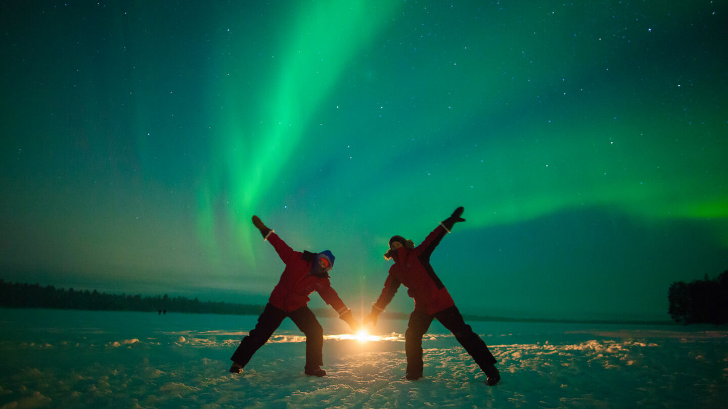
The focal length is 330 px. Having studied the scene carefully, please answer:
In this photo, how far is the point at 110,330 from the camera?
44.6 feet

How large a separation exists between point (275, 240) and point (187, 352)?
174 inches

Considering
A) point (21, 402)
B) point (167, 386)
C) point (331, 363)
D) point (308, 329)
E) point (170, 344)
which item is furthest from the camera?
point (170, 344)

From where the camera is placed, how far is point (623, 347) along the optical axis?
8.65m

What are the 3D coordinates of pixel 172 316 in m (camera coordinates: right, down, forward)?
(-24.65, 14.39, 42.72)

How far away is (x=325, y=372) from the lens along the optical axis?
18.5ft

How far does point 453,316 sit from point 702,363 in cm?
520

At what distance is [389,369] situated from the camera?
20.6ft

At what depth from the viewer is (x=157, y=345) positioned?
9164 millimetres

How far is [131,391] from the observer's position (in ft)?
13.3

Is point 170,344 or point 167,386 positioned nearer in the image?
point 167,386

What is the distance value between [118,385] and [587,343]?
1216 centimetres

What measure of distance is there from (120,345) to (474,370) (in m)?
8.67

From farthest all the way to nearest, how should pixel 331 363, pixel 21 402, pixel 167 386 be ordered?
pixel 331 363, pixel 167 386, pixel 21 402

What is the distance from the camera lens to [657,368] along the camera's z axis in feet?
19.4

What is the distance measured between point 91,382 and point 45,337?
27.6ft

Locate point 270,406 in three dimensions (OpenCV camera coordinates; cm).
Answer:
(-103, 223, 366)

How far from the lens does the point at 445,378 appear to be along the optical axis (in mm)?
5402

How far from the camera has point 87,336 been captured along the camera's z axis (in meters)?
10.9

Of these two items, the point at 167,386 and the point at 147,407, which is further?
the point at 167,386

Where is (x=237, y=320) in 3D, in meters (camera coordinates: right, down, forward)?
(-13.04, 12.05, 34.38)

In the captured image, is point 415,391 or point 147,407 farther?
point 415,391

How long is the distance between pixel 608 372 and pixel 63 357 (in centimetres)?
989
